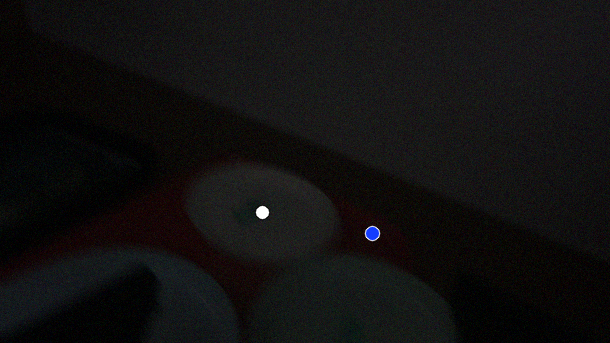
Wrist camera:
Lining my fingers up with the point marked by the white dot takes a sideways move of 5.3 cm to the left.
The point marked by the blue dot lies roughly 34.7 cm from the fingertips.
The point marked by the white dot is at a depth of 40.0 cm.
